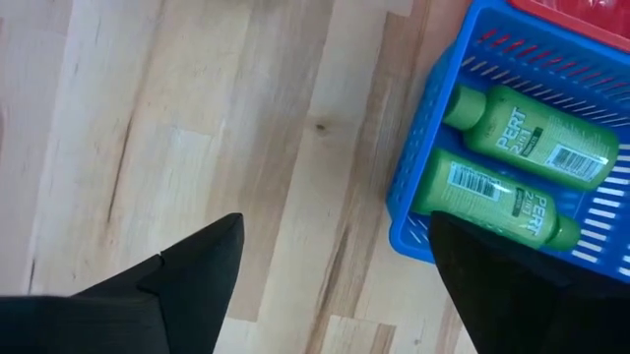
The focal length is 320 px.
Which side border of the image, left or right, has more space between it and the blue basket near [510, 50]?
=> left
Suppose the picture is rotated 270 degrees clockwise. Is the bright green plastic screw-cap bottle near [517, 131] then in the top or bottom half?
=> top
